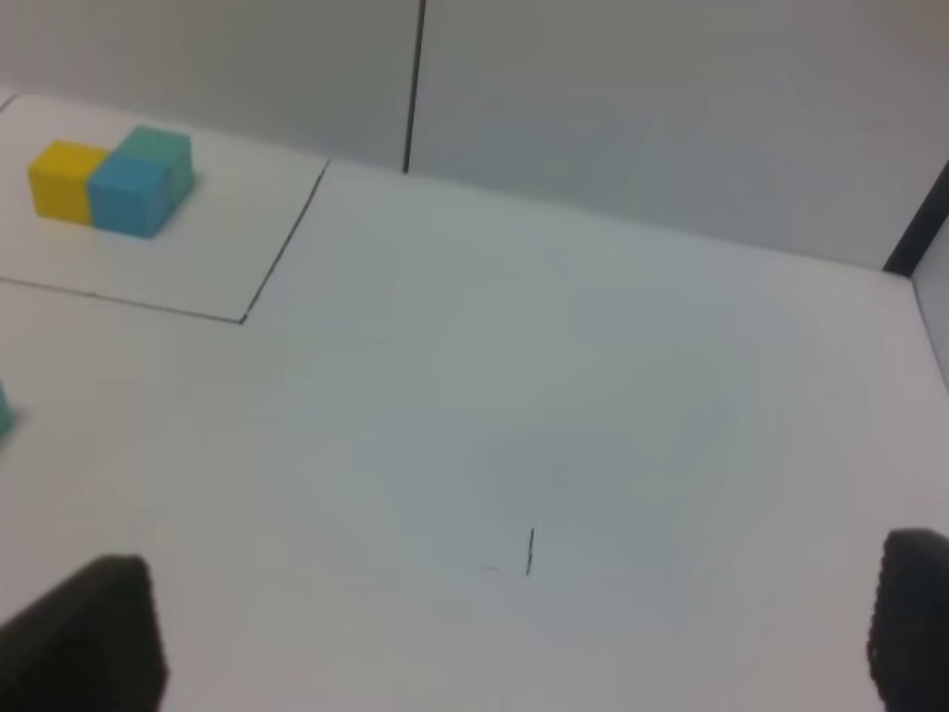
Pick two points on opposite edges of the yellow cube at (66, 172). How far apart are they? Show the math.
Real span ~ 5.4 cm
Endpoints: (57, 219), (72, 143)
Span in pixels = sqrt((72 - 57)**2 + (219 - 143)**2) = 77 px
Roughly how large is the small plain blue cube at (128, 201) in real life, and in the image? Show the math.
Real span ~ 5.2 cm
Endpoints: (122, 231), (137, 159)
Span in pixels = sqrt((137 - 122)**2 + (231 - 159)**2) = 74 px
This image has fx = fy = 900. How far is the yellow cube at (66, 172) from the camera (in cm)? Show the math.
Distance = focal length * real span / span in pixels = 900 * 5.4 / 77 = 63.1 cm
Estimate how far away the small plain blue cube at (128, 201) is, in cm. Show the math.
Distance = focal length * real span / span in pixels = 900 * 5.2 / 74 = 63.2 cm
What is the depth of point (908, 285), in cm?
74.0
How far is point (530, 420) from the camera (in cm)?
55.6
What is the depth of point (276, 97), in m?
0.720
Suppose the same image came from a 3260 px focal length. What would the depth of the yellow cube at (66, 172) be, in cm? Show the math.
Distance = focal length * real span / span in pixels = 3260 * 5.4 / 77 = 228.6 cm
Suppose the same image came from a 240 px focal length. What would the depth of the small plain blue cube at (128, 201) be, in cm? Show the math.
Distance = focal length * real span / span in pixels = 240 * 5.2 / 74 = 16.9 cm
